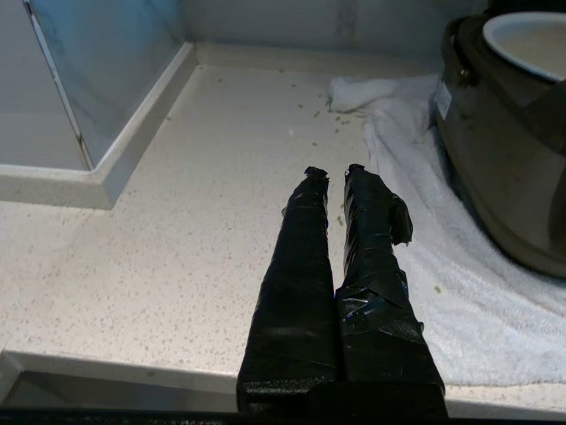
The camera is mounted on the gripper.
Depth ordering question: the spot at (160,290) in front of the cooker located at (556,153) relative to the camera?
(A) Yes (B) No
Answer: B
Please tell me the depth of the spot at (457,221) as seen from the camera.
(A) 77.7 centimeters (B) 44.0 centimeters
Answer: B
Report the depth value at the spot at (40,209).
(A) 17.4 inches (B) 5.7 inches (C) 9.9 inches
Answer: A
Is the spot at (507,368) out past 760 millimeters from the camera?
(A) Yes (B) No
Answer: B
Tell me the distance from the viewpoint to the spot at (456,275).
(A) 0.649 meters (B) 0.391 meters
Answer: B
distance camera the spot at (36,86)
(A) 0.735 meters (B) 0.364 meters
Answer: B
